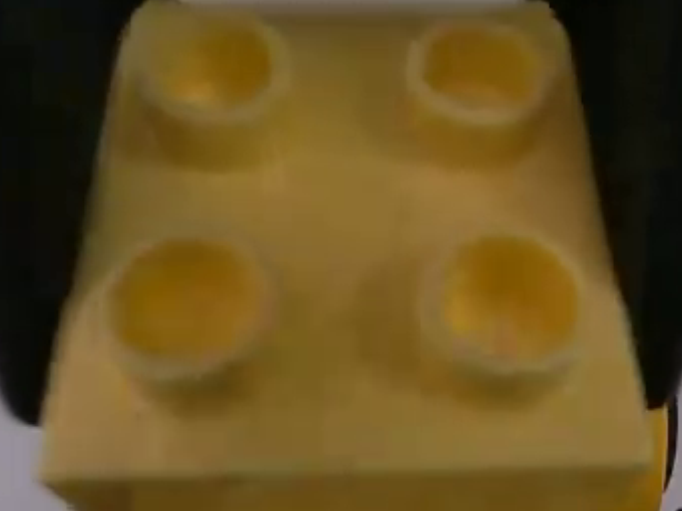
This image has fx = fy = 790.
Looking through the camera, the spot at [353, 129] is about 0.055 m away.
Along the camera's viewing axis, the spot at [71, 167] is 0.049 m out.
The picture puts the spot at [129, 385] at a depth of 0.048 m.
